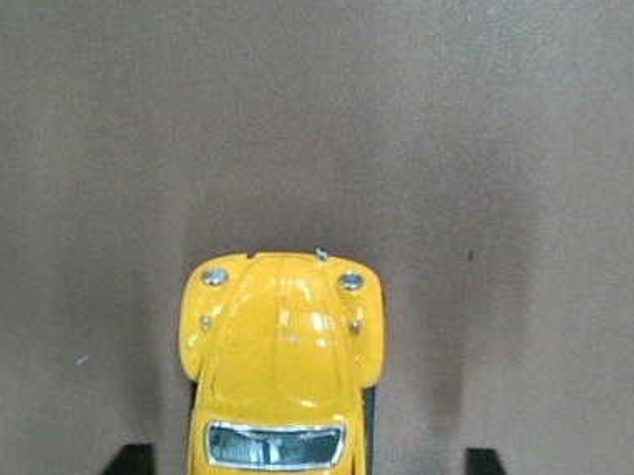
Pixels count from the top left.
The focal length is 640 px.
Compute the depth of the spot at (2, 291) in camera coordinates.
Looks like 6.5 in.
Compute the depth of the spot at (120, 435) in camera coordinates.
Looks like 6.6 in.
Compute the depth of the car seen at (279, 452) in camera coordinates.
Looks like 5.3 in.
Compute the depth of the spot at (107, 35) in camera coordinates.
Looks like 6.2 in.
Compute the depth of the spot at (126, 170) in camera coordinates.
Looks like 6.3 in.
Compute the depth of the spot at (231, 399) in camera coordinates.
Looks like 5.4 in.
